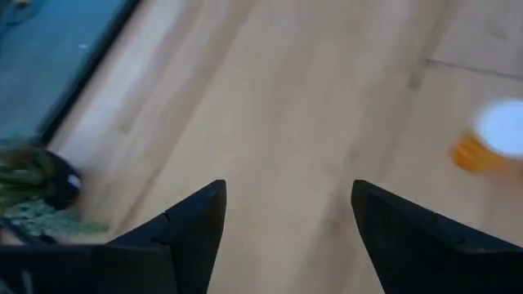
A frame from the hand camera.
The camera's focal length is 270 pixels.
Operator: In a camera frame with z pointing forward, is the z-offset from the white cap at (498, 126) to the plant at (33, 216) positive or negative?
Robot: Positive
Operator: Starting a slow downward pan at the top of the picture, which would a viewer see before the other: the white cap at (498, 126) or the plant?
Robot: The white cap
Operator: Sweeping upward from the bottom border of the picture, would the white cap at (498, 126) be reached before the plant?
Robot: No
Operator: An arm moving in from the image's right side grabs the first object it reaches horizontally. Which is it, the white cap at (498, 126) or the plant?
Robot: The white cap
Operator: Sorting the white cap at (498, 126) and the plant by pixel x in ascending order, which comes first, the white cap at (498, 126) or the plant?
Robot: The plant
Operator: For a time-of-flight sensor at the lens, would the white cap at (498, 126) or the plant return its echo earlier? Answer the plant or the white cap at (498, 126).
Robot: The white cap
